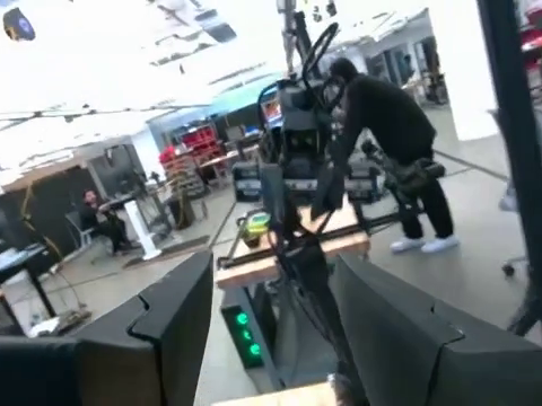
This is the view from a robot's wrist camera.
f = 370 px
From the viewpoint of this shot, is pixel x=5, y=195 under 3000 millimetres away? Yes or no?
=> No.
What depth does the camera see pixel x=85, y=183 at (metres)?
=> 5.30 metres.
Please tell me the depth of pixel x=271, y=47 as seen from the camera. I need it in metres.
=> 5.49 metres.
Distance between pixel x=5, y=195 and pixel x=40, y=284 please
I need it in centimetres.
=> 117 centimetres.
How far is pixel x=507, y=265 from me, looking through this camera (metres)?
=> 2.51 metres.
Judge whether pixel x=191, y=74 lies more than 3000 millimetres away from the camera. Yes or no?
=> Yes.
